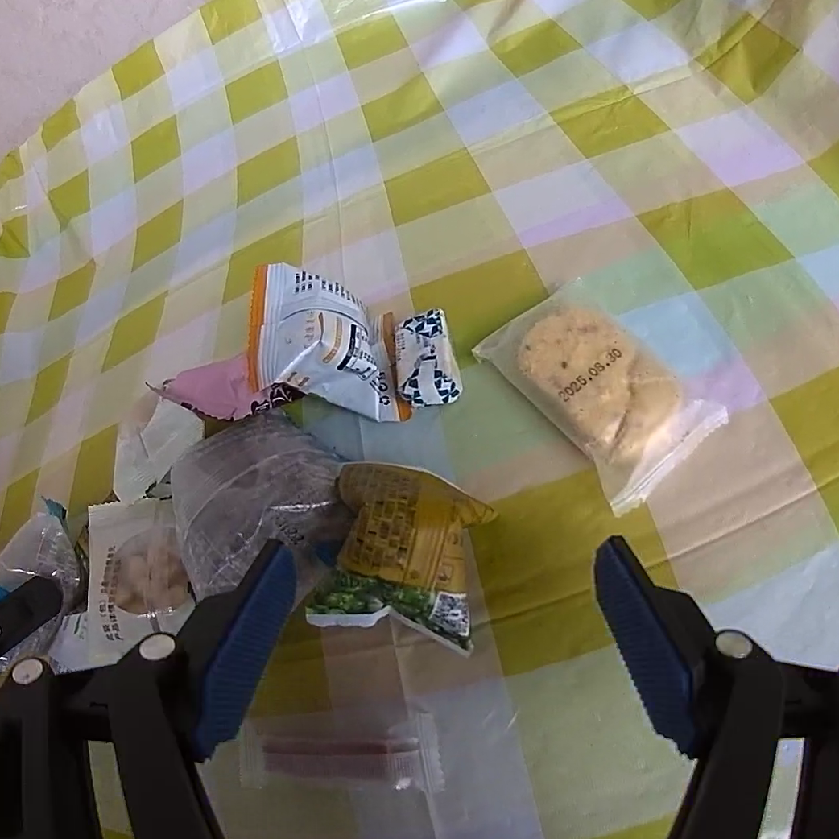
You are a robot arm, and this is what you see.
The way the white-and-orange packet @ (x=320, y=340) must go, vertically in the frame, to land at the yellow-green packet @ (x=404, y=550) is down.
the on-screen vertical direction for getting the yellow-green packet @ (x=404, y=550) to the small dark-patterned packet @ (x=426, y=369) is up
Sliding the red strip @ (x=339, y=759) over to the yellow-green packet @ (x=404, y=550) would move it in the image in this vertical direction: up.
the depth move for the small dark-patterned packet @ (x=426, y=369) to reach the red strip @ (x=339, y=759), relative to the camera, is closer
